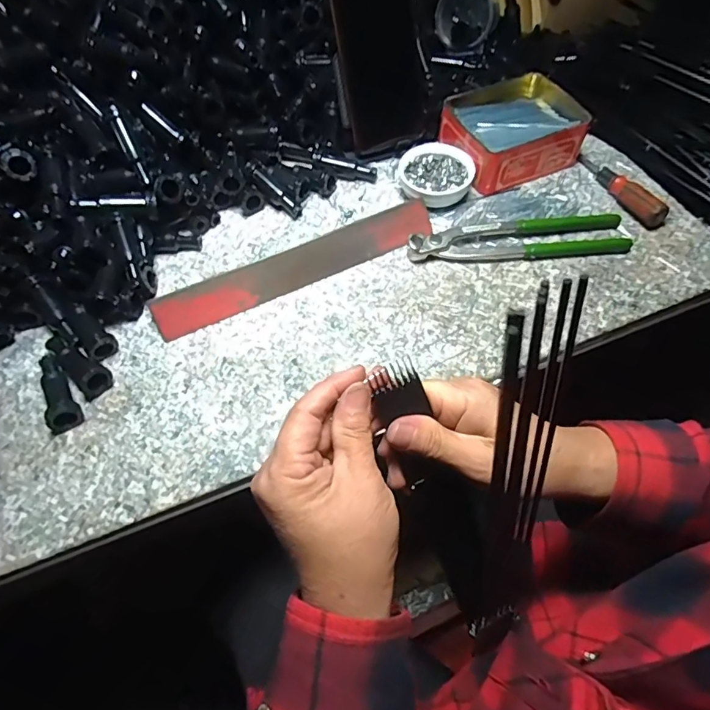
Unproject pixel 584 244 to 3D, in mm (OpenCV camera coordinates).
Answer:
(209, -100, 442)

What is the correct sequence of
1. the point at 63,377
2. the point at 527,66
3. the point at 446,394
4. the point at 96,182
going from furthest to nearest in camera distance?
the point at 527,66
the point at 96,182
the point at 63,377
the point at 446,394

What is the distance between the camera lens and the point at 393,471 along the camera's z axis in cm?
29.5

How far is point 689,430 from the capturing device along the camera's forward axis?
317mm

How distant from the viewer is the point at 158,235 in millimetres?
452

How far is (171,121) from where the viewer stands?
458 millimetres

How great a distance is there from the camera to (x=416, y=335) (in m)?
0.406

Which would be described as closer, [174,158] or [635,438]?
[635,438]

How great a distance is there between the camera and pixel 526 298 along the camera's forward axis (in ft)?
1.389

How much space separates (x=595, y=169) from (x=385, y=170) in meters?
0.217

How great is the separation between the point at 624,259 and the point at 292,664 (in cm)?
41.9

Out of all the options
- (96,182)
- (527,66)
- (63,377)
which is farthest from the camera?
(527,66)

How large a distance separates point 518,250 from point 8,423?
44.4cm

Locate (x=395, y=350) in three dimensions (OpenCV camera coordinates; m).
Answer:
(0.033, -0.004, 0.400)

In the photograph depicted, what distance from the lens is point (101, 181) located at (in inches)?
17.16

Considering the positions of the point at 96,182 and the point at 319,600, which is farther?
the point at 96,182

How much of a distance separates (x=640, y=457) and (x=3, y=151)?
527mm

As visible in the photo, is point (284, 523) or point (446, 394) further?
point (446, 394)

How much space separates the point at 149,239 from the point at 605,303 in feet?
1.324

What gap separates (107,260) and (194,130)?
0.538 ft

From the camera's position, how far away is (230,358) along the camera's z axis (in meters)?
0.400

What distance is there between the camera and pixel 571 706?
0.219m

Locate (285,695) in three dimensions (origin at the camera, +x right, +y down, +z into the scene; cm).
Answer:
(-3.2, 15.8, 22.6)
